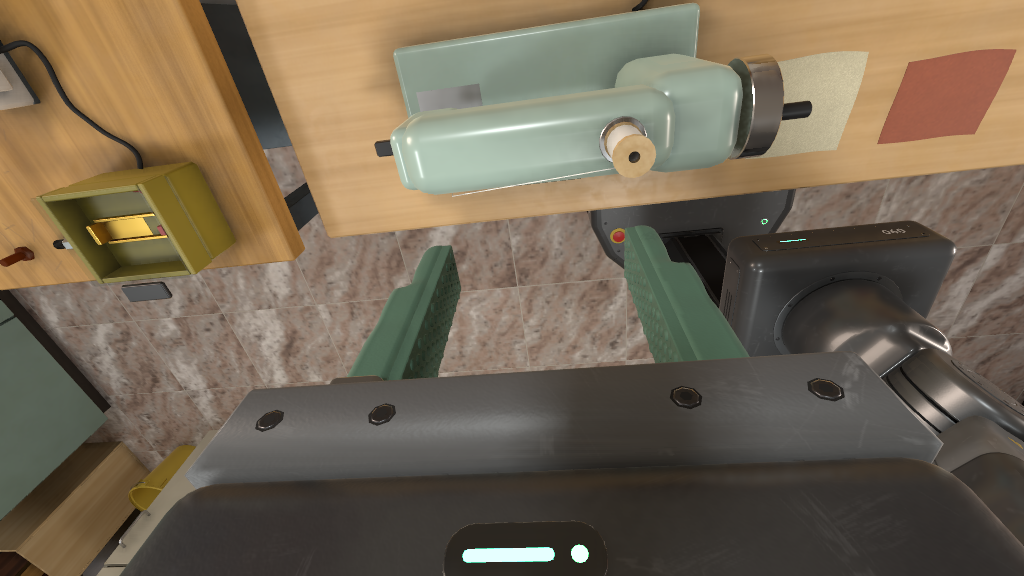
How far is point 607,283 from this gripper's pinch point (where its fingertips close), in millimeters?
1500

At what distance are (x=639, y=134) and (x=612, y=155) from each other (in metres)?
0.024

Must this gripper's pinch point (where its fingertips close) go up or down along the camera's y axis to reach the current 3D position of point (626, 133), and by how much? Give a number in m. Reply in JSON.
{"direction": "up", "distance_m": 0.109}

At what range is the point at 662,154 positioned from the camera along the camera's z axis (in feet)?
1.240

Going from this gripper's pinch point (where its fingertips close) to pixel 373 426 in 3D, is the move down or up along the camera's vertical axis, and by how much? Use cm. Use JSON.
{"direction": "down", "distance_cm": 3.4}

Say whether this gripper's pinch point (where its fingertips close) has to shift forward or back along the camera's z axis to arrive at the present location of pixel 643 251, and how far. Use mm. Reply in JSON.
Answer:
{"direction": "back", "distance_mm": 26}

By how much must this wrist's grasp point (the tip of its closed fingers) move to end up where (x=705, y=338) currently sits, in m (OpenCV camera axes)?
(0.034, 0.022, -0.066)

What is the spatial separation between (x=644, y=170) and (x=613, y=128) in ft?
0.175

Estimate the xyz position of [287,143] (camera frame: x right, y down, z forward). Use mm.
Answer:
(-588, -379, 1127)

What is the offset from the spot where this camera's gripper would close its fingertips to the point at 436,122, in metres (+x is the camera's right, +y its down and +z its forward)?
(-0.077, -0.135, 0.216)

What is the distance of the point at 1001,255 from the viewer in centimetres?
149.1

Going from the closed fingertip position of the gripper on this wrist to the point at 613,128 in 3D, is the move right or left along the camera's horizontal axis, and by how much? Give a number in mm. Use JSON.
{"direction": "right", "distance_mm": 74}

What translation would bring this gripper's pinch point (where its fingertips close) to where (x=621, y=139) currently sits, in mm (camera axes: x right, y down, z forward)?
(72, -101, 160)

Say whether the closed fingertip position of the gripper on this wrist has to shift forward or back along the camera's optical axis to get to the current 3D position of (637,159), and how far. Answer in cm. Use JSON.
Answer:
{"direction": "forward", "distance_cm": 16.7}

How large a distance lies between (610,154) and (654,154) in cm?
4.0

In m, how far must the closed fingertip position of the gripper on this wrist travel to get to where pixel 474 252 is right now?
1.426

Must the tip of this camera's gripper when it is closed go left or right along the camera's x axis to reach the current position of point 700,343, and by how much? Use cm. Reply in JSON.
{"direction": "right", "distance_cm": 3.2}

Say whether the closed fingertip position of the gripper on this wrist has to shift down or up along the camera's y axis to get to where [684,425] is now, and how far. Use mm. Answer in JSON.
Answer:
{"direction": "down", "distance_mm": 31}

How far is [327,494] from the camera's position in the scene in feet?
0.201

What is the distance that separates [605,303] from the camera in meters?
1.670
